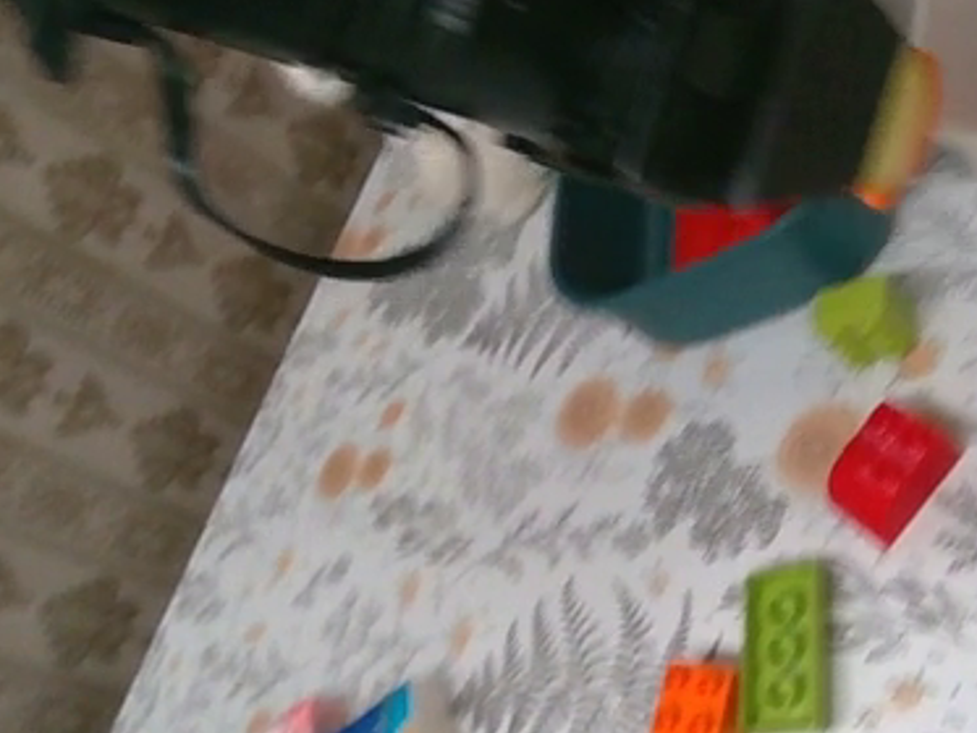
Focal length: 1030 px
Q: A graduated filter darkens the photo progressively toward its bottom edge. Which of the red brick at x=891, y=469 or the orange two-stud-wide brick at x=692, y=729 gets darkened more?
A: The orange two-stud-wide brick.
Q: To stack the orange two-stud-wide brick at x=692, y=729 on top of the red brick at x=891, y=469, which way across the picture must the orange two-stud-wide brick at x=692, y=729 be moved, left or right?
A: Right.
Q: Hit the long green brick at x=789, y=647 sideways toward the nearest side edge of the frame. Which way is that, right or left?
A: Right.
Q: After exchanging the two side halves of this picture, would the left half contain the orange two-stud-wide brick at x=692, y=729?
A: Yes.
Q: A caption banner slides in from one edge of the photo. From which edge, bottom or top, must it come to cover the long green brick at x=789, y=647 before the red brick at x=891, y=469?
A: Bottom.
